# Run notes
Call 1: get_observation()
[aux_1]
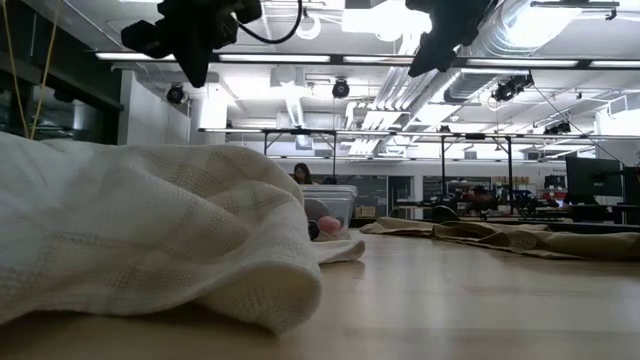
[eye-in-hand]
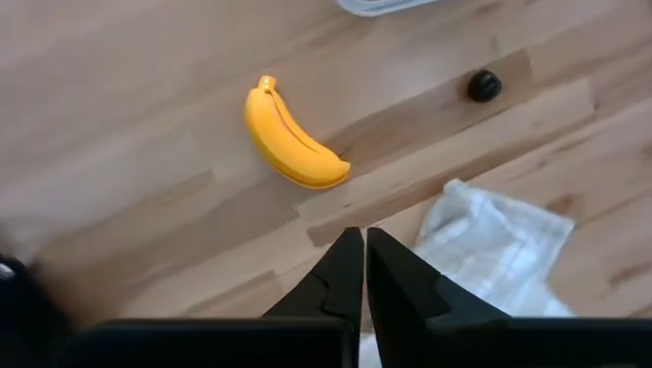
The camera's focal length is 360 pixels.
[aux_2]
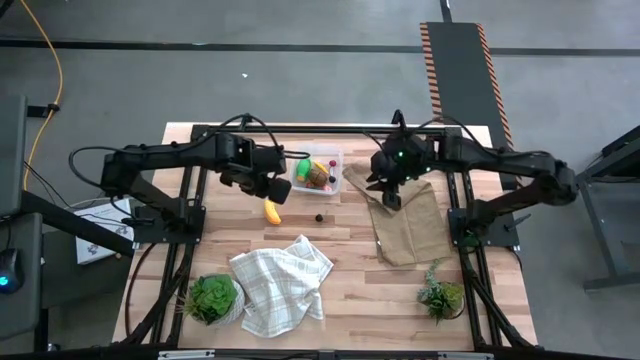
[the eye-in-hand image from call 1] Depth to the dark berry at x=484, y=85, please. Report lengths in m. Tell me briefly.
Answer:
It's about 0.279 metres away.
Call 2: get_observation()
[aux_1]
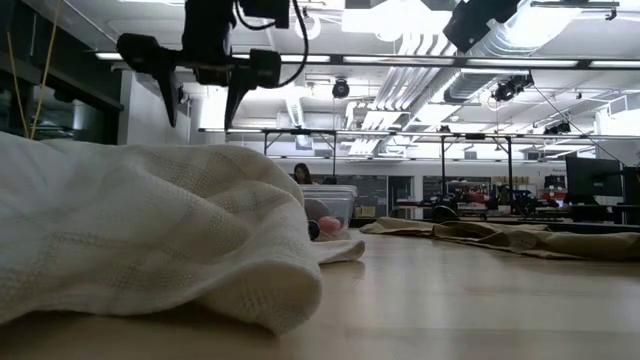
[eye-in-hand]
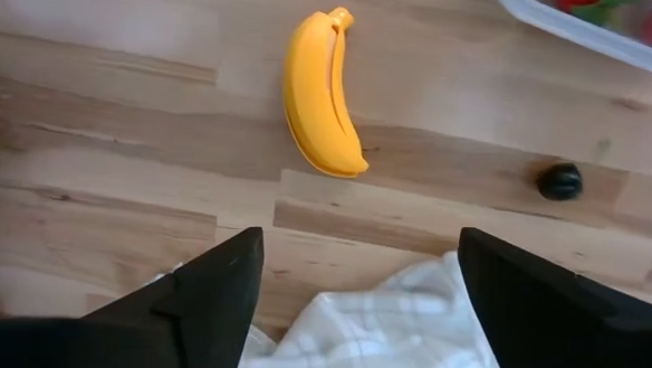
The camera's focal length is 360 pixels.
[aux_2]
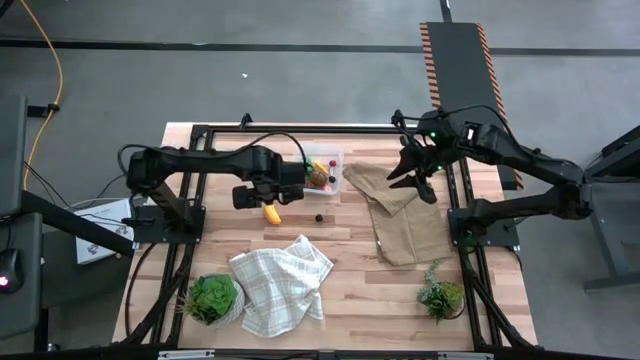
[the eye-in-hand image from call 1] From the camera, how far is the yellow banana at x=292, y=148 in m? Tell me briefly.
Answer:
Around 0.262 metres.
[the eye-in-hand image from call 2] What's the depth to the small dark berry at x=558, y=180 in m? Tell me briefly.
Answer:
It's about 0.222 metres away.
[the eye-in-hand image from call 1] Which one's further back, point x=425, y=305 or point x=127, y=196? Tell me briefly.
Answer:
Point x=127, y=196, by depth.
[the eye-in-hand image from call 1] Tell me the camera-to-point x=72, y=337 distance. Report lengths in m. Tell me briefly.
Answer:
The depth is 0.297 metres.
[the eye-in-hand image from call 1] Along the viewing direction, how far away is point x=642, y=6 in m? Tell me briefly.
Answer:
Close to 0.297 metres.
